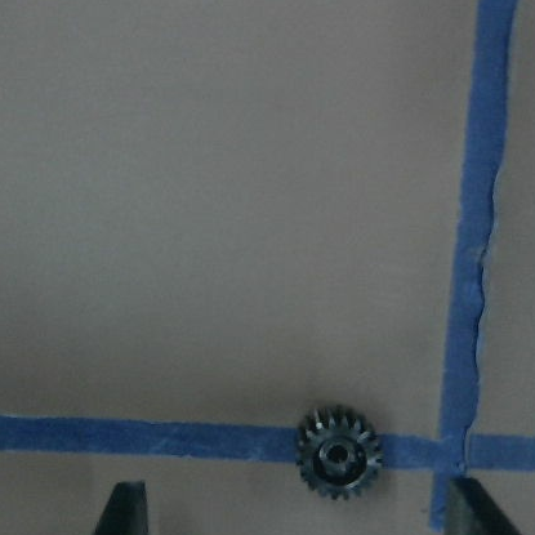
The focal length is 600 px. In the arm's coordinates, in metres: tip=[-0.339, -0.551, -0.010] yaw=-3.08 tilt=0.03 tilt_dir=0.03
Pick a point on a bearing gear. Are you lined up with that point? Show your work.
Bearing gear: at (337, 451)
Going straight down, the gripper lands at: (292, 495)
Error right in the image ≈ 0.012 m
Error up in the image ≈ 0.013 m
Image right, in the arm's axes = (cos(yaw), sin(yaw)) = (cos(-3.08), sin(-3.08)) = (-0.998, -0.062)
Image up, in the arm's axes = (-sin(yaw), cos(yaw)) = (0.062, -0.998)
Move = error right · image right + error up · image up = 0.012 · (-0.998, -0.062) + 0.013 · (0.062, -0.998) = (-0.011, -0.014) m
Goal = tip + move = (-0.339, -0.551) + (-0.011, -0.014) = (-0.350, -0.565) m
Length of the move = √((-0.011)² + (-0.014)²) = 0.018 m
Lined up (within 0.02 m)? 0.018 < 0.02, so yes
